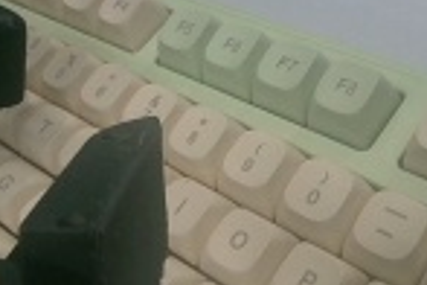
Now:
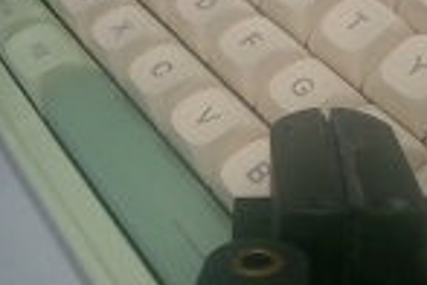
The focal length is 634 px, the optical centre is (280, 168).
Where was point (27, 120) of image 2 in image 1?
out of view
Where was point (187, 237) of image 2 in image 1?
out of view
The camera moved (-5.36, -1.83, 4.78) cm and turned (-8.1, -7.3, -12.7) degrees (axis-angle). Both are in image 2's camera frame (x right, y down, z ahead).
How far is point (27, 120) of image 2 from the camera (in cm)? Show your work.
In image 1: out of view, so can't triangulate
Estimated depth: about 15.2 cm
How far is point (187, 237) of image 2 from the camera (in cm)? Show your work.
In image 1: out of view, so can't triangulate
Estimated depth: about 12.1 cm
